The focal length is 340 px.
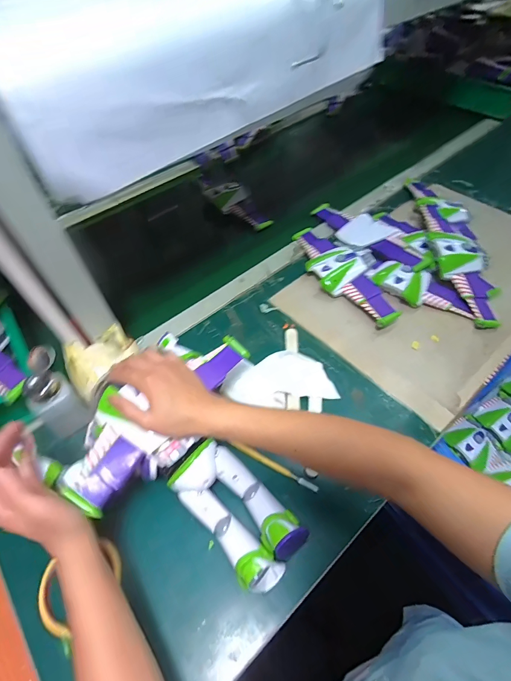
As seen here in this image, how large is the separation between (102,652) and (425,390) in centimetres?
49.1

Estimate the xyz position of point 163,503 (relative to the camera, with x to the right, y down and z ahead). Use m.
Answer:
(-0.116, 0.205, 0.422)

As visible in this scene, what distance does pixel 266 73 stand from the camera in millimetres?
449

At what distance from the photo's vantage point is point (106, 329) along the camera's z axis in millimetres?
478

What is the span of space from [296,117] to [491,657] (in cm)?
112.5

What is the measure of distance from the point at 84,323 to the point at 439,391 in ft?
1.705

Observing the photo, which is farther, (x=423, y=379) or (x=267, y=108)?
(x=423, y=379)

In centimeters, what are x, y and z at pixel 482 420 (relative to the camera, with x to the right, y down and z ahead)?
(48.0, 17.0, 72.9)

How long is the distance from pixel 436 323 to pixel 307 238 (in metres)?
0.294

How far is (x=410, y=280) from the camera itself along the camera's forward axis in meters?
0.619

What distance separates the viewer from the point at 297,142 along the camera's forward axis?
126.8 cm

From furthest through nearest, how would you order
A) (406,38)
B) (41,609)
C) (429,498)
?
(406,38)
(41,609)
(429,498)

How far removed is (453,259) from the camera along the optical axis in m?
0.653

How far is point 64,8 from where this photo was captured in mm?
393

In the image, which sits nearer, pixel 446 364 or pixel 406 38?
pixel 446 364

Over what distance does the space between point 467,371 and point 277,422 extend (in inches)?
14.26

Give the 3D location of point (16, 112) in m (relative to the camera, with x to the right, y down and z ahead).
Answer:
(-0.225, -0.214, 0.324)

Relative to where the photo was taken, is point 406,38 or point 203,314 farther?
point 406,38

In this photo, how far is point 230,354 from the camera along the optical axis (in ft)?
1.538

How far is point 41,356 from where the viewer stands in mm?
431

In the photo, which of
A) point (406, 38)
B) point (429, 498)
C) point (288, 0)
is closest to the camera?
point (429, 498)

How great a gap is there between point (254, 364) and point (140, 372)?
22.4cm

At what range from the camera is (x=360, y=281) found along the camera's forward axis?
0.615m
